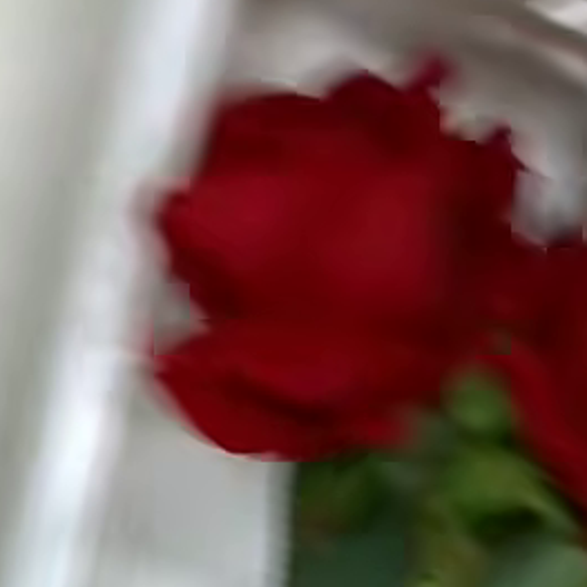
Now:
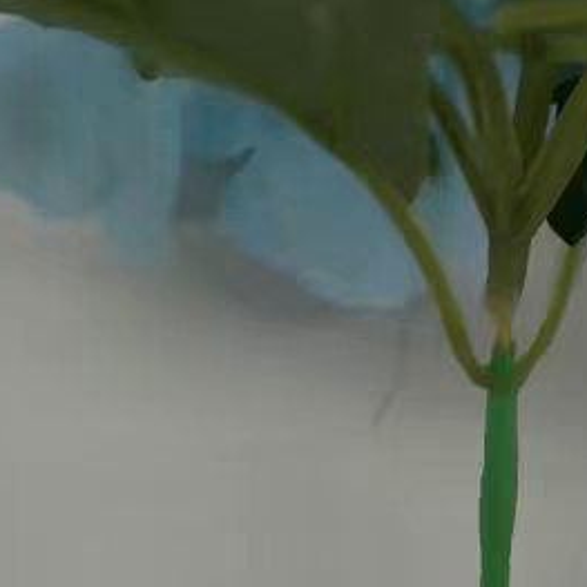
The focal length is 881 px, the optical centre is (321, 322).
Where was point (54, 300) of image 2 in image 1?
out of view
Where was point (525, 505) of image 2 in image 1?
out of view
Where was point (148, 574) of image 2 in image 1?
out of view
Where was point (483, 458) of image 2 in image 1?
out of view
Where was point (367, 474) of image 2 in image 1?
out of view
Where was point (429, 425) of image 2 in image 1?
out of view
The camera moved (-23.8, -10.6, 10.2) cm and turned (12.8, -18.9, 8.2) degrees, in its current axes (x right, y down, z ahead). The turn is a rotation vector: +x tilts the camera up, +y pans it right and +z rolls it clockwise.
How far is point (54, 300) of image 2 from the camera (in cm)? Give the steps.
In image 1: out of view, so can't triangulate
Estimated depth ~ 16.3 cm
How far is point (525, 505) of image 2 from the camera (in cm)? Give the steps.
In image 1: out of view, so can't triangulate
Estimated depth ~ 15.2 cm
